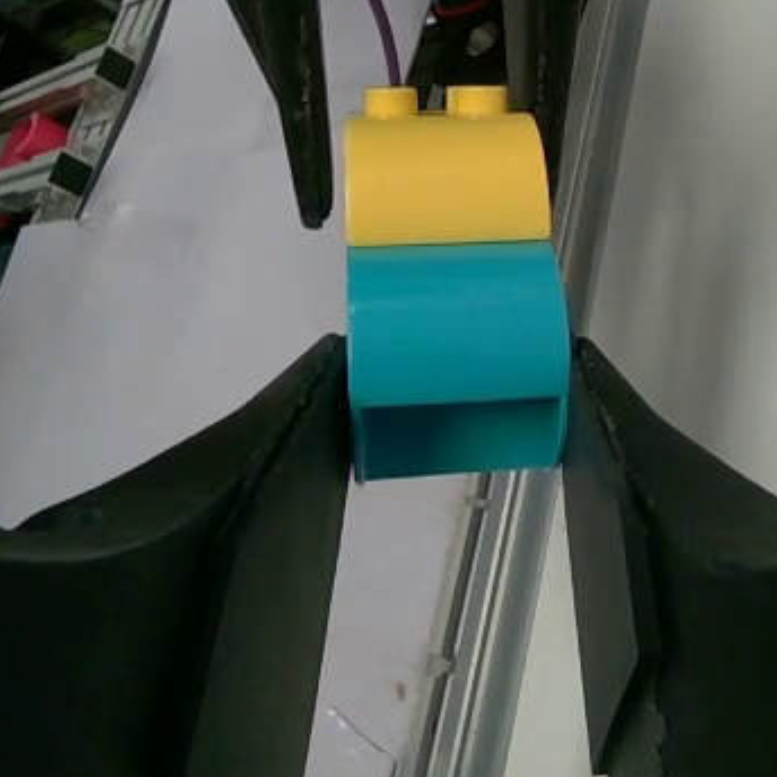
Is the yellow lego at 446,175 more than 2 centimetres in width? Answer yes or no. -> yes
in the picture, is the teal lego at 455,360 down or up relative to the yellow lego at 446,175? -> down
